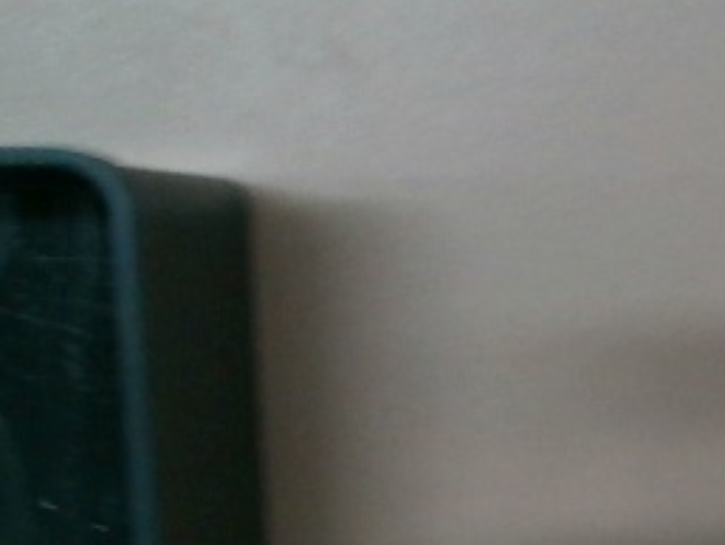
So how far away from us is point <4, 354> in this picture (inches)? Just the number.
13.8
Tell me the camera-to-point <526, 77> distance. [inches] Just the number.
12.3
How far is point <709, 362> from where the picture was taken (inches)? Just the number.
12.1
